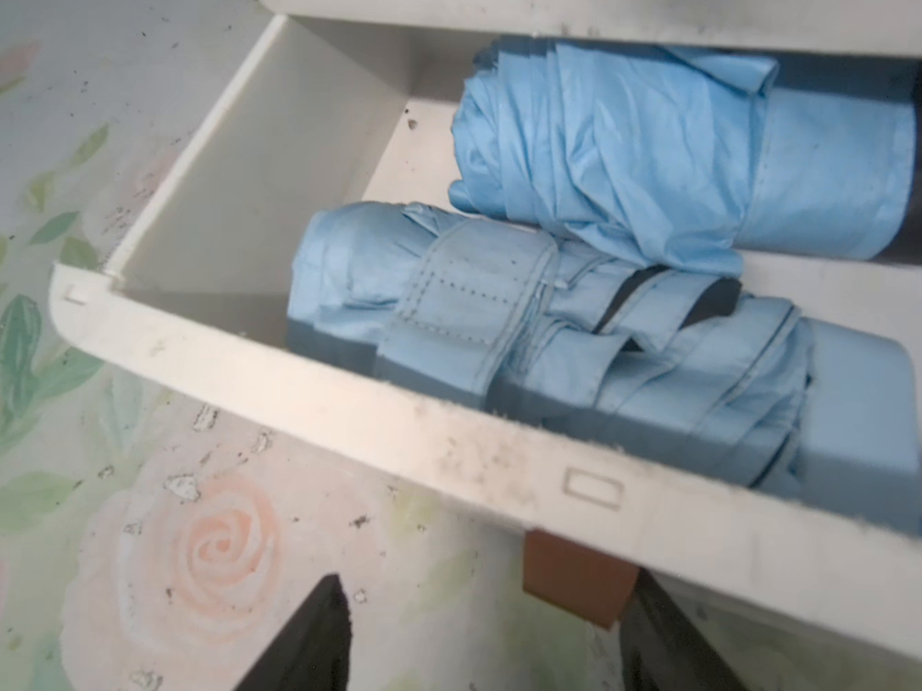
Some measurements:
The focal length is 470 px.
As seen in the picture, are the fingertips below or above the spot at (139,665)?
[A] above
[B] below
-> A
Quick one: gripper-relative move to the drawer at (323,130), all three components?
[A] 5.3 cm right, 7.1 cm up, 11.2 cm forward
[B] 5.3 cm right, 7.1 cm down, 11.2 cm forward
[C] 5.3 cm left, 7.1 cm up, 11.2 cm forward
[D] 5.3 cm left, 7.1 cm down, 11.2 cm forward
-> C
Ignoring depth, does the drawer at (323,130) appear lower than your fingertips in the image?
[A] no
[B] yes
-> A
